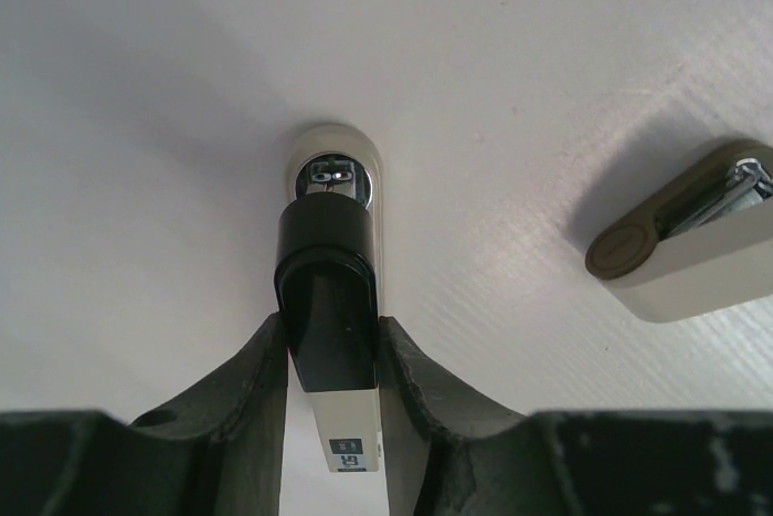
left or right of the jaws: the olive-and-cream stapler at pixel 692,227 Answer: Right.
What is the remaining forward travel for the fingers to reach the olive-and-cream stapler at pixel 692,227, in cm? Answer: 2.6 centimeters.
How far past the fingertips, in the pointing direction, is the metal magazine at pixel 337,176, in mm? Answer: 49 millimeters.
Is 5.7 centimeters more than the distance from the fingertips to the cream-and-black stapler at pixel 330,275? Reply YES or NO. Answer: YES.
